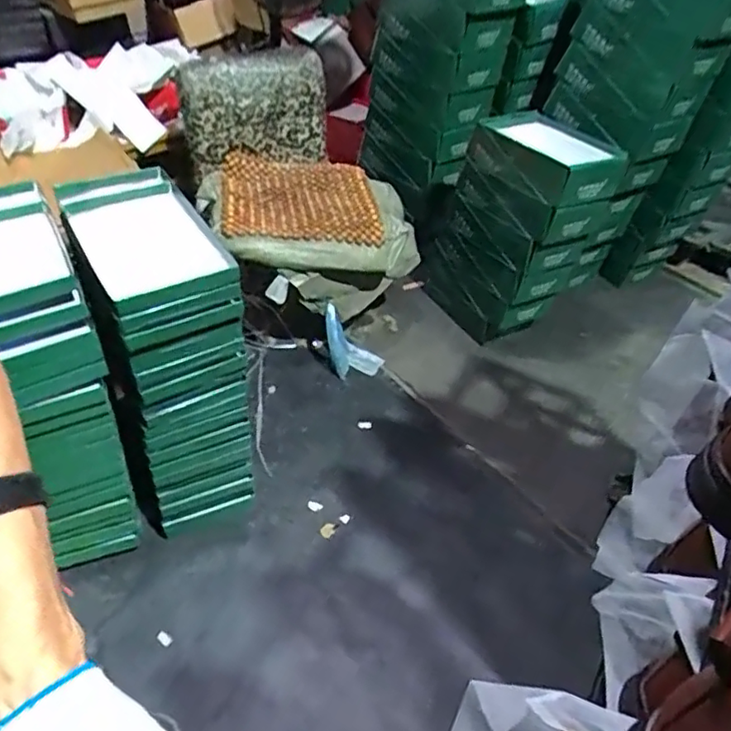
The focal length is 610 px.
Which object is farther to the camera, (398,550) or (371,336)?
(371,336)

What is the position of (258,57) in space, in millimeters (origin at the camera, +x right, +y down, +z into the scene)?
(-282, -811, 1601)

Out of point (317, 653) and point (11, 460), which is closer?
point (11, 460)

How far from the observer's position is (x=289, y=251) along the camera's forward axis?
1.492 metres

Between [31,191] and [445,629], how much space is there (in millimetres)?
1242

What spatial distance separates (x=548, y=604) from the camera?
1257 millimetres

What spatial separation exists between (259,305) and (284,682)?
1.069 m

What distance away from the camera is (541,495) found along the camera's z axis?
1.472m

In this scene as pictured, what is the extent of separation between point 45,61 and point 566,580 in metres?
1.916

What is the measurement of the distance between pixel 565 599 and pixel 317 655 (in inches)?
20.57

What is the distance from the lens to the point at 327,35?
2333 millimetres

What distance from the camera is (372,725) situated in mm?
1094

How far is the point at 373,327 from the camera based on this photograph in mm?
1947

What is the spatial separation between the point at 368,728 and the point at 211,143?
4.533ft

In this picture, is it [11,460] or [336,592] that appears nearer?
[11,460]

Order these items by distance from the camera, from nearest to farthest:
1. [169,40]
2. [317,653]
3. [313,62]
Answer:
[317,653] < [313,62] < [169,40]

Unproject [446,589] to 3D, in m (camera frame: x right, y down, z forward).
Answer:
(0.173, 0.476, 1.292)

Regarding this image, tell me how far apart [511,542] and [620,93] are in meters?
1.150

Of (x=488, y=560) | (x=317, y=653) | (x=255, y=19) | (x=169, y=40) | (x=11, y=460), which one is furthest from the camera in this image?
(x=255, y=19)

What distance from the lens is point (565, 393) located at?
1750 mm

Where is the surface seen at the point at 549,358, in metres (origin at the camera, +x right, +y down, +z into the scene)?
(0.554, -0.021, 1.831)

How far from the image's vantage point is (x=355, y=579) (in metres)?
1.280

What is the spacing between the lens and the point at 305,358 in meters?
1.755
